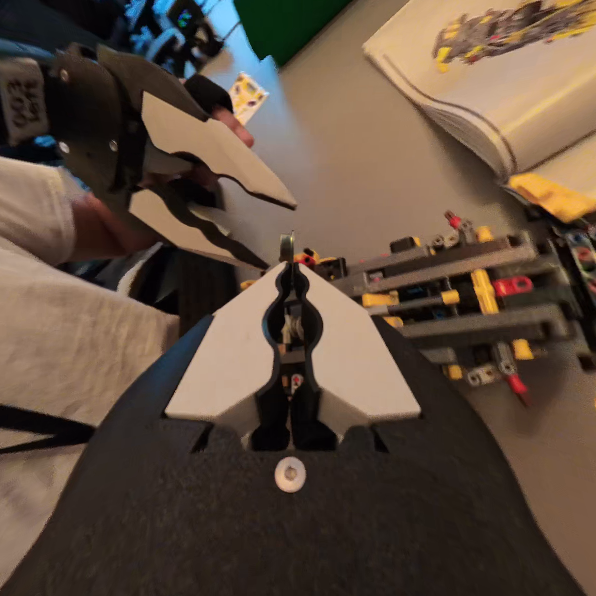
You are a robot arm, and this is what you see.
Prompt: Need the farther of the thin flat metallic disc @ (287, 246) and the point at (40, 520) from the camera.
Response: The point at (40, 520).

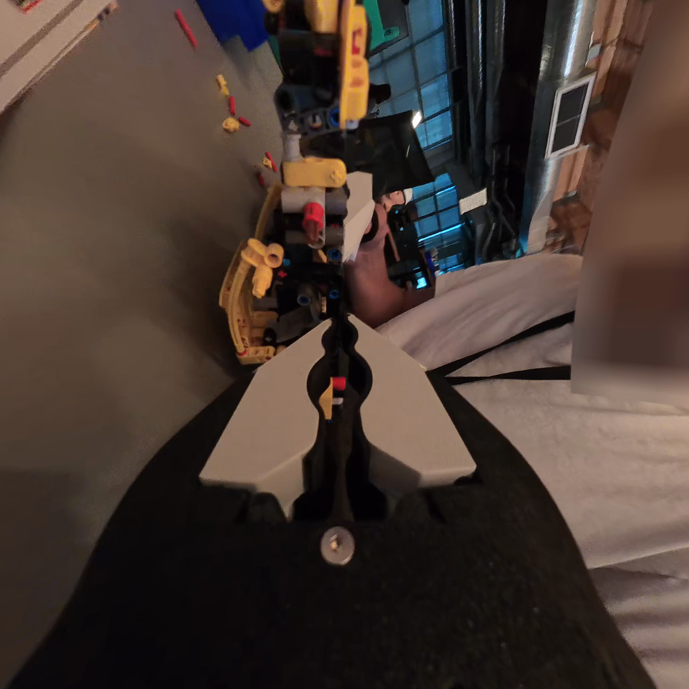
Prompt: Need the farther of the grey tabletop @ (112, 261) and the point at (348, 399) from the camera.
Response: The point at (348, 399).

